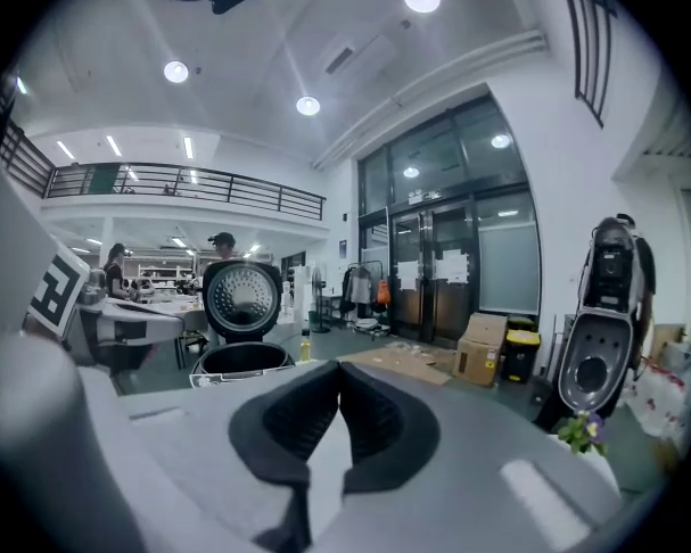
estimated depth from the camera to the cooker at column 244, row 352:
0.5 m
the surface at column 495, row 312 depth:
2.1 m
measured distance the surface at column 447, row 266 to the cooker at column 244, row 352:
3.1 m
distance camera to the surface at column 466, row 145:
2.3 m
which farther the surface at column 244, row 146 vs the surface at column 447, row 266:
the surface at column 244, row 146
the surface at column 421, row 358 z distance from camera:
2.3 m
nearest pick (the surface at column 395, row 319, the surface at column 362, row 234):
the surface at column 395, row 319
